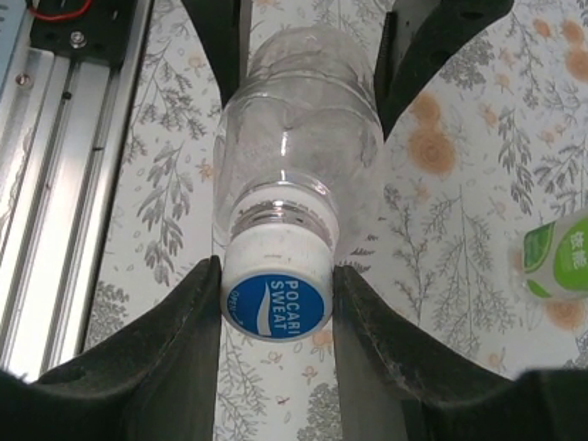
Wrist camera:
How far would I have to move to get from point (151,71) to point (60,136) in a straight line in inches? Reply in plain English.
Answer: Roughly 3.5 in.
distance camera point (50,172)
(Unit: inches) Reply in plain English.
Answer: Maybe 15.6 in.
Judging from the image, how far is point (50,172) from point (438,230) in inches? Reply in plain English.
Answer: About 12.1 in, straight-line.
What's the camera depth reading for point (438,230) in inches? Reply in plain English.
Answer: Roughly 18.4 in from the viewpoint.
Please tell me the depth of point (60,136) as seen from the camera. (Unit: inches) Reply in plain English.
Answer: I'd estimate 16.0 in.
